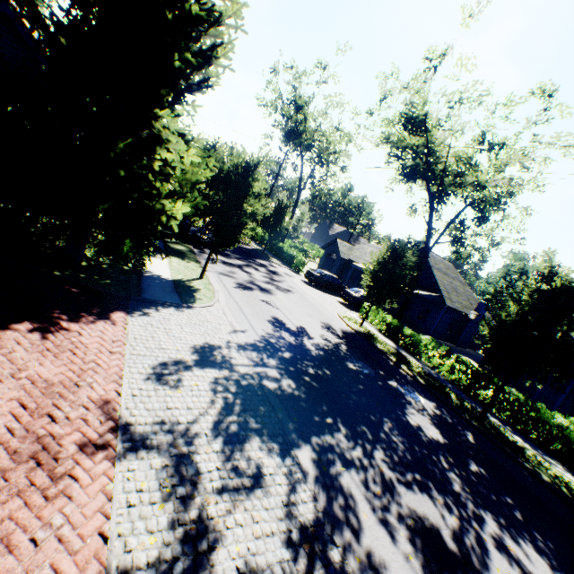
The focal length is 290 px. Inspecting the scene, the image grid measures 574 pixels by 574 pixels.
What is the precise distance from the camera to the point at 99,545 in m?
3.28

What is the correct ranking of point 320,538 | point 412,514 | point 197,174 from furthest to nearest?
1. point 197,174
2. point 412,514
3. point 320,538

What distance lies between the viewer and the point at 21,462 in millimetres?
3623

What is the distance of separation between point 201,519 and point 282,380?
15.0 feet

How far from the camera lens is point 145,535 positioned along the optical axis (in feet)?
11.6

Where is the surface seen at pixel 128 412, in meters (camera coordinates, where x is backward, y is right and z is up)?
(-5.13, -2.83, -2.24)

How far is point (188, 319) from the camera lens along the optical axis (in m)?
9.41

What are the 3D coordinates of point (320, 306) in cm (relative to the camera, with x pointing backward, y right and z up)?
(-2000, 234, -134)

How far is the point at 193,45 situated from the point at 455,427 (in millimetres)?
15396

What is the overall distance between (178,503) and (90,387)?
8.73ft

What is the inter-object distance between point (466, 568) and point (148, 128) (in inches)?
476

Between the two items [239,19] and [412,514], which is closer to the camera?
[412,514]

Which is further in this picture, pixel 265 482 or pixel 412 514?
pixel 412 514

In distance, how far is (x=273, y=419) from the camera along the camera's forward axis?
6.55 metres

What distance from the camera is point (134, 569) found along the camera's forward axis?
321 centimetres

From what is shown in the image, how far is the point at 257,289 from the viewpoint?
17141 millimetres

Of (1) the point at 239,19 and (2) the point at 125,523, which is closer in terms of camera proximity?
(2) the point at 125,523

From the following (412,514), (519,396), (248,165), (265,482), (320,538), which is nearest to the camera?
(320,538)

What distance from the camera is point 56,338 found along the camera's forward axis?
5.89 meters

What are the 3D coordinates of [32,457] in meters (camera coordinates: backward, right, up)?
(-3.73, -3.30, -2.22)

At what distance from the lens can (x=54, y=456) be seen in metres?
3.88

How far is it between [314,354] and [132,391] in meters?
7.01

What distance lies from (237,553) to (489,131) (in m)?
19.8
